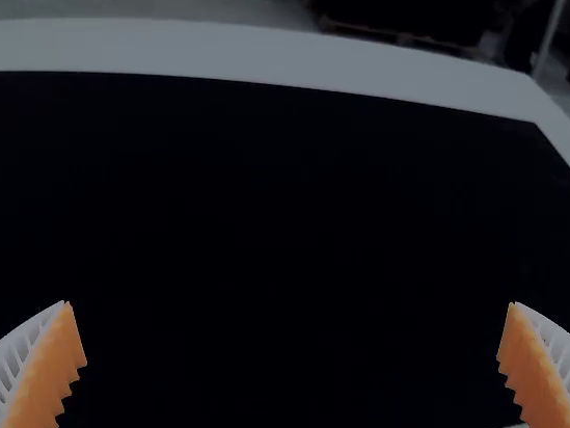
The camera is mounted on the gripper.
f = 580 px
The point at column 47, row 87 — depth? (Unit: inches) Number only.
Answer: 27.0
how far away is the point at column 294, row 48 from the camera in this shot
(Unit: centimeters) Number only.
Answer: 95.7
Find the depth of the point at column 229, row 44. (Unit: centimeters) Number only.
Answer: 92.0
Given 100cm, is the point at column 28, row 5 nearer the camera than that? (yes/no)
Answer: No.
